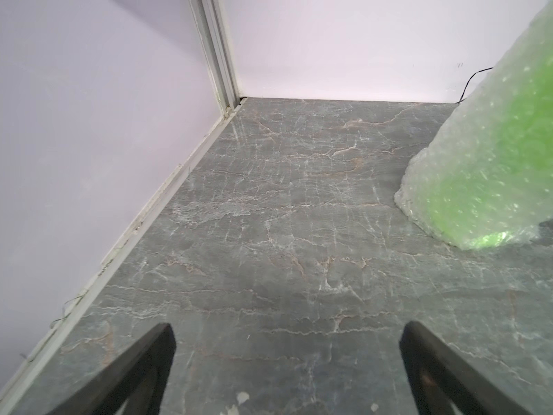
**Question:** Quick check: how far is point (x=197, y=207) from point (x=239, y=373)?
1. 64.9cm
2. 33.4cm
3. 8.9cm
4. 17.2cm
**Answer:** 4. 17.2cm

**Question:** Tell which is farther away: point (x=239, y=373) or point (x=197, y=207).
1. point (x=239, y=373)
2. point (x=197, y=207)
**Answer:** 2. point (x=197, y=207)

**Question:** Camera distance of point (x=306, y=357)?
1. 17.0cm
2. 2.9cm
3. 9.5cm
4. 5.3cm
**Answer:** 1. 17.0cm

